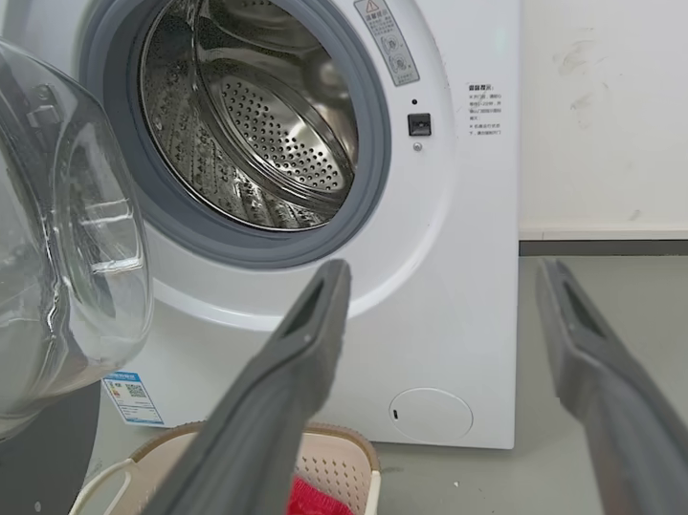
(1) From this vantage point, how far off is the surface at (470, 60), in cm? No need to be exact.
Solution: Around 40 cm.
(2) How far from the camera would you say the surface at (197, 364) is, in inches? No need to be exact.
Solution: 27 in.
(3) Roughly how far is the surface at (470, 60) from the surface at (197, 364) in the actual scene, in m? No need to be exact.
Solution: I get 0.53 m.
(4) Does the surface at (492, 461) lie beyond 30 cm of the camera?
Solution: yes
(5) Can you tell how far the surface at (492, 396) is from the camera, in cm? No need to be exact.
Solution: Roughly 59 cm from the viewpoint.
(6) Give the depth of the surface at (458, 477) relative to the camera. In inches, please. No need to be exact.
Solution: It's about 26 in away.
